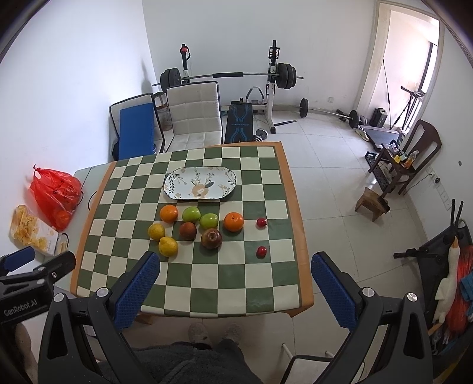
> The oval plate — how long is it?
about 11.1 inches
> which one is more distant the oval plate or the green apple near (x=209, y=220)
the oval plate
